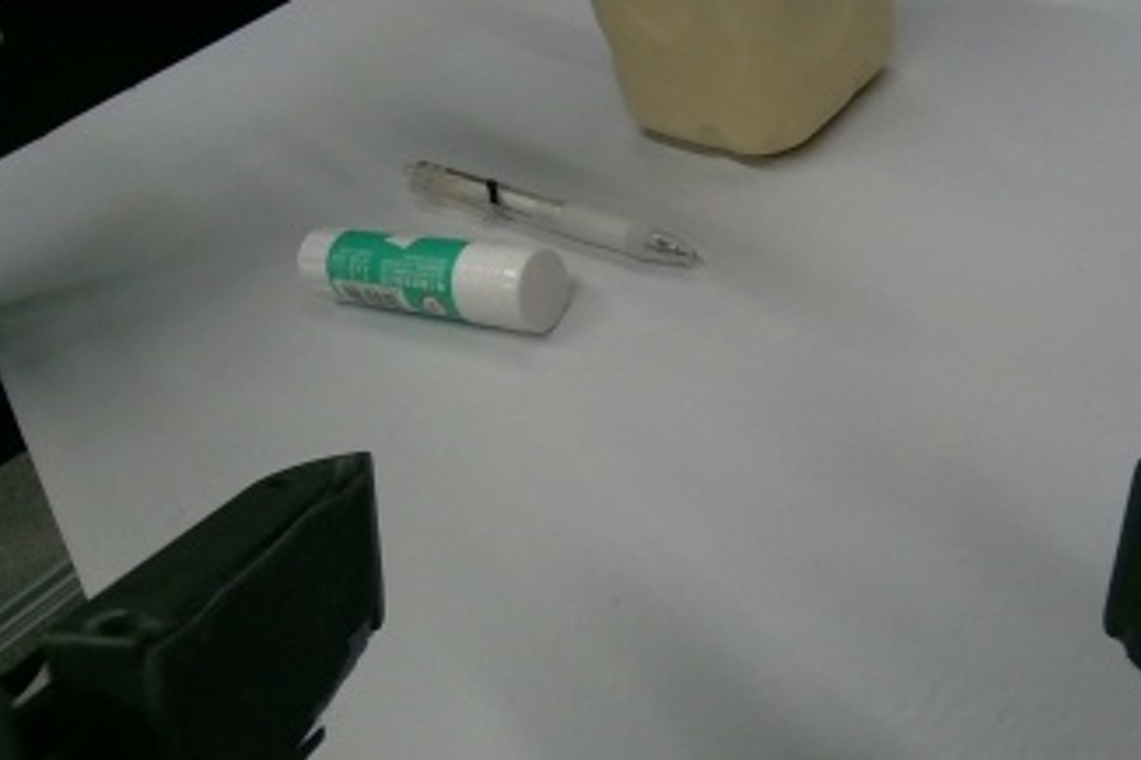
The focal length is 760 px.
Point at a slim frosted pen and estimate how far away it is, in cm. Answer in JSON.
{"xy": [589, 225], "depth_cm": 25.5}
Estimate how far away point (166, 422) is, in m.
0.26
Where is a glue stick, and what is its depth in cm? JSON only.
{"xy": [467, 281], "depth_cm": 23.0}
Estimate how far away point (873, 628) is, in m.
0.16
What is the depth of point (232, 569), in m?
0.07
